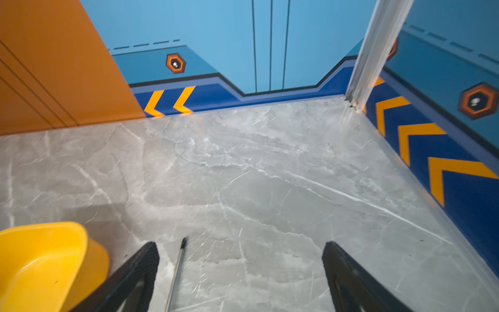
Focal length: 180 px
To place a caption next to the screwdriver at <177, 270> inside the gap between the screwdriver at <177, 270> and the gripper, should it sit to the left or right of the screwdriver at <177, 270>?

right

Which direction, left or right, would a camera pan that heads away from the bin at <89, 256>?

right

